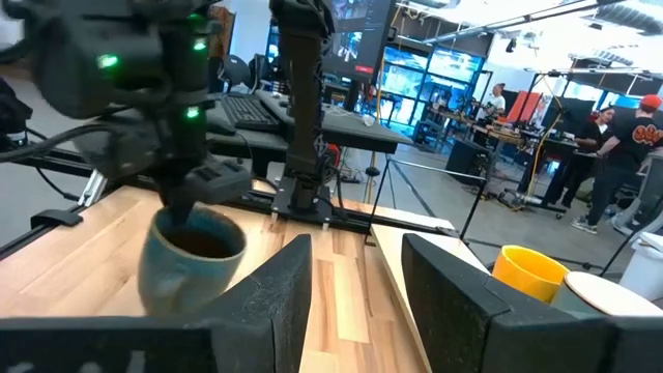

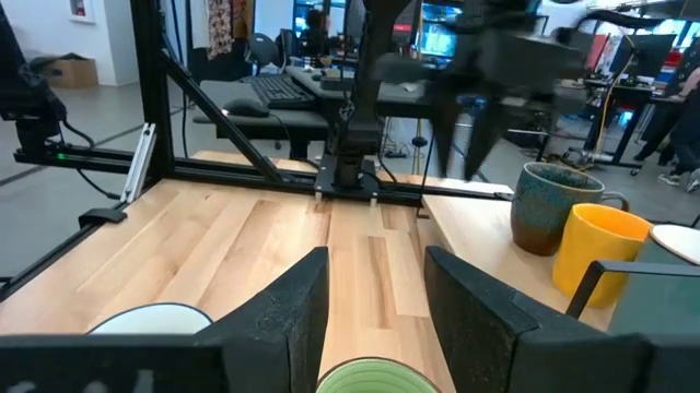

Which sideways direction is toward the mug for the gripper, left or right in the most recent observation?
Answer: Right
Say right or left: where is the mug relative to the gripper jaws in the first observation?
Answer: Left
